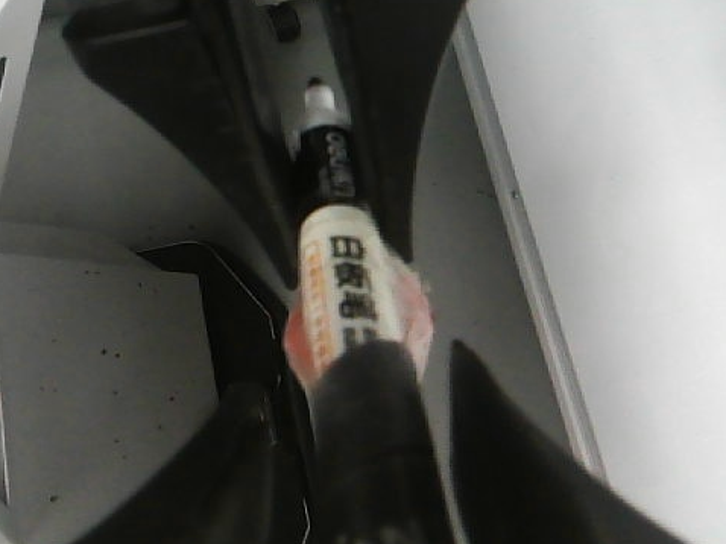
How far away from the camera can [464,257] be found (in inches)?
43.09

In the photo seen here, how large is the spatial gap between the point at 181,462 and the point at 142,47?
2.49 inches

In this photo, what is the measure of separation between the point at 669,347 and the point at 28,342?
0.469 metres

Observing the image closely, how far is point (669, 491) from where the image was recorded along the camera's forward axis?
0.265 feet

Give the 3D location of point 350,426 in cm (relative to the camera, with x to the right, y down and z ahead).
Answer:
(-0.2, 2.2, 11.0)

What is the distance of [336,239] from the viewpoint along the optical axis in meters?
0.140

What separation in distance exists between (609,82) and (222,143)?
0.308 m

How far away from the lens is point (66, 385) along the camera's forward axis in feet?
2.056

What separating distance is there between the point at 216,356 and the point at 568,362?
635 millimetres

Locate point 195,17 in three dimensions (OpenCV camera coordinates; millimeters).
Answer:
(-26, -39, 112)

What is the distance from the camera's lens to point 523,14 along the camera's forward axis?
43.7 cm

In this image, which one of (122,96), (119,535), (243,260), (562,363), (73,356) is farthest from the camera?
(243,260)

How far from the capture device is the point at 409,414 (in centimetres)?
11.3

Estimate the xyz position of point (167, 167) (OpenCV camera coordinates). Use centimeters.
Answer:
(-32.3, -17.2, 122.8)

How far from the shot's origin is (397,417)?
11.1 cm

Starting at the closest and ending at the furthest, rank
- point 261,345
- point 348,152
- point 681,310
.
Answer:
point 348,152, point 681,310, point 261,345

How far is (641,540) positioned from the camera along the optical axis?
0.086m

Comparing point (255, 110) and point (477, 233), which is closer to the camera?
point (255, 110)

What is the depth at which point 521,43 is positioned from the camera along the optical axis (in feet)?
1.439

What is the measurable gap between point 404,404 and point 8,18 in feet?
1.351

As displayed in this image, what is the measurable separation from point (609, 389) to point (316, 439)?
1.080 ft

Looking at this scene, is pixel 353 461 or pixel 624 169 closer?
pixel 353 461

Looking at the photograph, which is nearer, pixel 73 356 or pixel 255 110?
pixel 255 110
